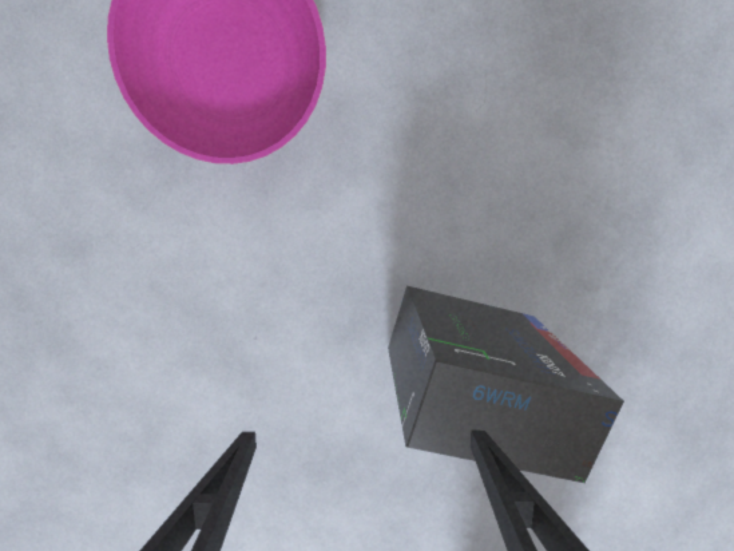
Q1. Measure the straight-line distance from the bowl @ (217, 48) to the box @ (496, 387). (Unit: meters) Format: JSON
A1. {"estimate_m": 0.206}

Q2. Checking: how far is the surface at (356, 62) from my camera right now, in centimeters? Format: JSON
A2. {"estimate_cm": 21.8}

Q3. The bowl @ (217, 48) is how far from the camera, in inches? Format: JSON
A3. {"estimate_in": 8.3}

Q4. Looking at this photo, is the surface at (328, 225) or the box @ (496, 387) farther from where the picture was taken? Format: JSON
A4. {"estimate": "surface at (328, 225)"}

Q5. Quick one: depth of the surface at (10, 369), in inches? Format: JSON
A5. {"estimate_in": 10.3}

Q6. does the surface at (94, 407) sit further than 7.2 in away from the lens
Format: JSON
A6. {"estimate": true}

